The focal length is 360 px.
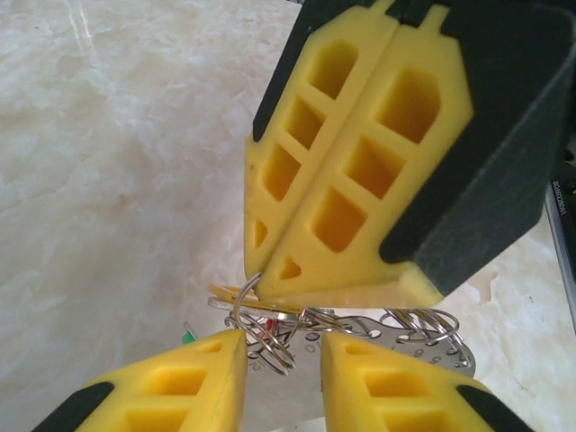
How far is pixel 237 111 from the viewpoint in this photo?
346 mm

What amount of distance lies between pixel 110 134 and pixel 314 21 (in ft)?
0.925

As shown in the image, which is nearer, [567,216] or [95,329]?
[95,329]

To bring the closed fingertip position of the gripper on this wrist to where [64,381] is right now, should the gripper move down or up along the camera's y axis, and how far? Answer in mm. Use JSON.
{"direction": "down", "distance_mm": 58}

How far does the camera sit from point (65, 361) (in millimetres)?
205

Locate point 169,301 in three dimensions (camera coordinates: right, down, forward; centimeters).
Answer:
(-7.4, 5.4, 23.3)

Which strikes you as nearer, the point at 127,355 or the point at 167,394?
the point at 167,394

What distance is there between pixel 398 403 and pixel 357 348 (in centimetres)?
2.2

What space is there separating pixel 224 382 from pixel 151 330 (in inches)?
6.95

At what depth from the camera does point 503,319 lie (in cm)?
26.3

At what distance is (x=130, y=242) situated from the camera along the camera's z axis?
25.2 cm

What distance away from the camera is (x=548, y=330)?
0.263m

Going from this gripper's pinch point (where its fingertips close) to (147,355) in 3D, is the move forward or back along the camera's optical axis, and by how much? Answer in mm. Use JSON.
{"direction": "forward", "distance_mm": 119}

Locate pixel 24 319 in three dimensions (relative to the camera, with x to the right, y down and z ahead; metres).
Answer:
(-0.157, 0.061, 0.214)

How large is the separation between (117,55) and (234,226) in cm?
24.1

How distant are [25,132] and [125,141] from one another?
0.080 meters

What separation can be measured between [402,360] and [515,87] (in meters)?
0.055

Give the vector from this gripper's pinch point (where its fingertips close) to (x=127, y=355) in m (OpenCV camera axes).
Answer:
(-0.094, 0.048, 0.118)

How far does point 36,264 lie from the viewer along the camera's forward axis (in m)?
0.233

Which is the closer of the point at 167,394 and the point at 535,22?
the point at 535,22

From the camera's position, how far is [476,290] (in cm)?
27.3

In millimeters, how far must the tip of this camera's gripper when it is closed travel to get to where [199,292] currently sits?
157

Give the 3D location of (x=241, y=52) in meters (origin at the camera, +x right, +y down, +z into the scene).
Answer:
(-0.046, -0.190, 0.402)

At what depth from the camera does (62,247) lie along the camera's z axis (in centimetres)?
24.2

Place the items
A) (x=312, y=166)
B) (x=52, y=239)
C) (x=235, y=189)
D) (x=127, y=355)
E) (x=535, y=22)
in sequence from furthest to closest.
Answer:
(x=235, y=189) → (x=52, y=239) → (x=127, y=355) → (x=312, y=166) → (x=535, y=22)

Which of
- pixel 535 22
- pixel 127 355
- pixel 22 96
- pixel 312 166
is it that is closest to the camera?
pixel 535 22

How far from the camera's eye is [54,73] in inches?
13.25
